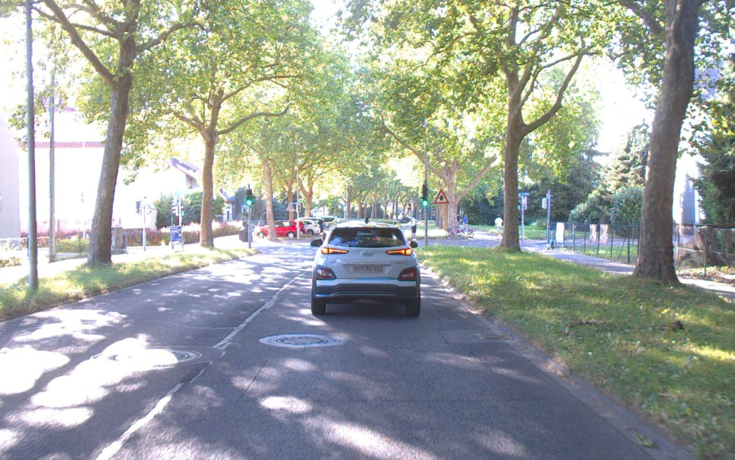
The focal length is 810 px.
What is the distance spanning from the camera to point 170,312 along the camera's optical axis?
13.7 meters

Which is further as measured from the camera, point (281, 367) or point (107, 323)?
point (107, 323)

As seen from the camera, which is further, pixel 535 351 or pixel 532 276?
pixel 532 276

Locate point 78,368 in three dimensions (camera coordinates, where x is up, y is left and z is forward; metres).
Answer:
(-1.42, 3.10, 8.65)

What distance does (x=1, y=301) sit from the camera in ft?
45.1

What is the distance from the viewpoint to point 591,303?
12.5m

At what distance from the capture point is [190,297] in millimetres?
16536

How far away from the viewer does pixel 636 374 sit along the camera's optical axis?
7.47 metres

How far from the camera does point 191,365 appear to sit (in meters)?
8.71

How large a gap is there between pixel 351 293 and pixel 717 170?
83.3 feet

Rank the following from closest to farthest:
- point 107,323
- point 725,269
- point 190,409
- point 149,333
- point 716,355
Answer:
1. point 190,409
2. point 716,355
3. point 149,333
4. point 107,323
5. point 725,269

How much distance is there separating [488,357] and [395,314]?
4.18 m

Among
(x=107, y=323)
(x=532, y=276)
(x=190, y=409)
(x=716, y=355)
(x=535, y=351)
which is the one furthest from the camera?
(x=532, y=276)

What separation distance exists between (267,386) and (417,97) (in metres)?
27.8

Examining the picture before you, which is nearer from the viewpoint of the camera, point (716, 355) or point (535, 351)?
point (716, 355)

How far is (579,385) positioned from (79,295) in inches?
439

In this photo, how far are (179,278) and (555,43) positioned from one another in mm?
13878

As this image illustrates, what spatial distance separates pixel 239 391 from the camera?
746 centimetres

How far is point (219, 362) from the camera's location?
8.93 meters

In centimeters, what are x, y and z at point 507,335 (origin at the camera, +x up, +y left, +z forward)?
(-140, -195, 1124)

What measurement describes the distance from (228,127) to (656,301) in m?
36.7

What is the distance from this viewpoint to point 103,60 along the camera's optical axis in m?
29.1

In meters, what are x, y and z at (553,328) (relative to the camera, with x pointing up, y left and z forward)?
(-1.22, -2.42, 10.51)
